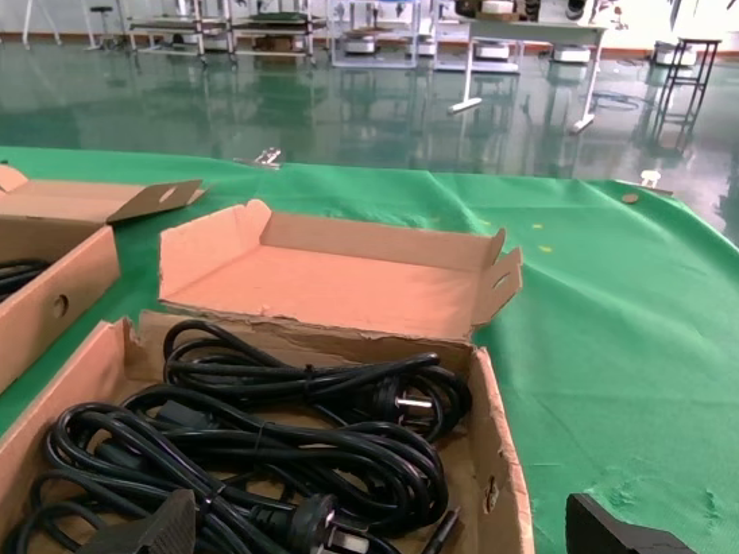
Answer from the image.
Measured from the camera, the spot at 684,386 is 370 mm away.
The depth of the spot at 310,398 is 313 mm.
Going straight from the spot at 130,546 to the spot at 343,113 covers 3584 mm.
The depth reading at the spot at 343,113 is 3511 mm.
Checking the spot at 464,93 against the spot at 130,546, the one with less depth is the spot at 130,546.
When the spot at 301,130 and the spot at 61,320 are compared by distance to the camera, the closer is the spot at 61,320.
